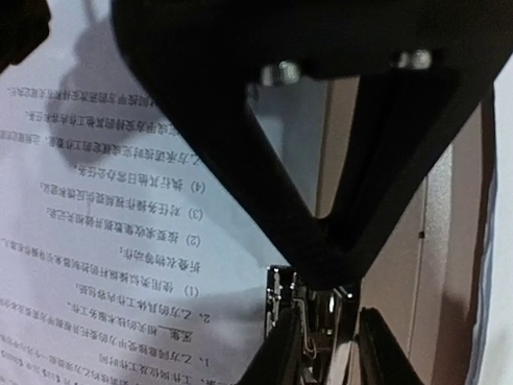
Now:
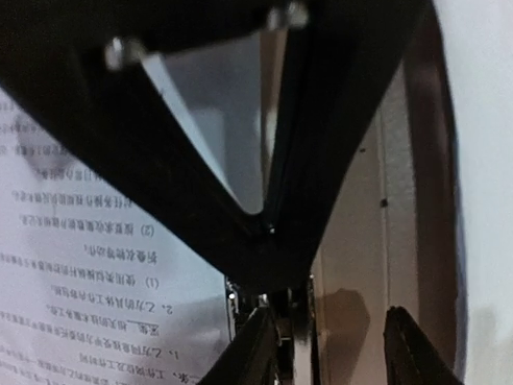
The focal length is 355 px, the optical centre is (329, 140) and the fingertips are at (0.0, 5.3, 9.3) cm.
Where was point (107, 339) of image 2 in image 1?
[133, 342]
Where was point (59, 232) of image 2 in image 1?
[93, 231]
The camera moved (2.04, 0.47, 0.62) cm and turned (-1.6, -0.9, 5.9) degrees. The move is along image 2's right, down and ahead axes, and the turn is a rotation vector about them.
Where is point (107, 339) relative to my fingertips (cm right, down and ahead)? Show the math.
Match in image 1: (133, 342)
Lens distortion: too large to triangulate
Estimated depth: about 10.3 cm
Right of the camera: about -8.5 cm
Down from the camera: about 7.6 cm
From the fingertips = (right, down, depth) - fingertips = (-8.5, 7.6, 10.3) - (0.0, 5.3, 9.3) = (-8.5, 2.3, 1.0) cm
Would the fingertips close on that exact spot? no
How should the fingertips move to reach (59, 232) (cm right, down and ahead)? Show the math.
Match in image 1: (93, 231)
Lens distortion: too large to triangulate
Estimated depth: about 10.6 cm
Right of the camera: about -10.4 cm
Down from the camera: about 3.5 cm
From the fingertips = (right, down, depth) - fingertips = (-10.4, 3.5, 10.6) - (0.0, 5.3, 9.3) = (-10.4, -1.8, 1.3) cm
Would the fingertips close on that exact spot? no
